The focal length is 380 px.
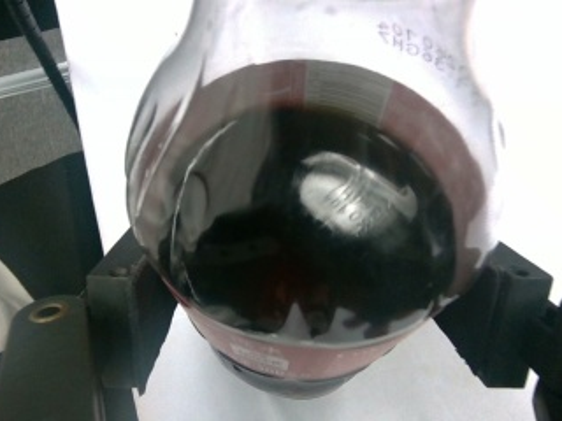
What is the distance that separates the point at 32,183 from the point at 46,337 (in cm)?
34.3

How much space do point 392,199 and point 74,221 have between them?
0.323 m

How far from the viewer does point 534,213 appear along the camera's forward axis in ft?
0.694

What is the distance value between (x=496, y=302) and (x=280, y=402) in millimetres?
114

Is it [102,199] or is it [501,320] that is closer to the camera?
[501,320]

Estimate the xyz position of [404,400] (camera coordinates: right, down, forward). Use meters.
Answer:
(0.052, 0.080, 0.163)

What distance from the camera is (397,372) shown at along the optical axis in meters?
0.168

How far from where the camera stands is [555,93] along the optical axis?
25.9cm

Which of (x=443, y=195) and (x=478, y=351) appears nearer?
(x=443, y=195)

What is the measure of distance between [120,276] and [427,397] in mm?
149

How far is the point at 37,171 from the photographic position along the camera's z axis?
35.1 cm

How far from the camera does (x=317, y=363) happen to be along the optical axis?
6.8 cm

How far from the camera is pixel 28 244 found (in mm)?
302

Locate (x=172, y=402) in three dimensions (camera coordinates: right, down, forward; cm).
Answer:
(-4.6, 8.2, 16.0)

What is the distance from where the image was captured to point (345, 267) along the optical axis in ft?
0.188

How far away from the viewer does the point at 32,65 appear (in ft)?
4.293

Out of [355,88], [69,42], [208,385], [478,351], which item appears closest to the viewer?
[355,88]
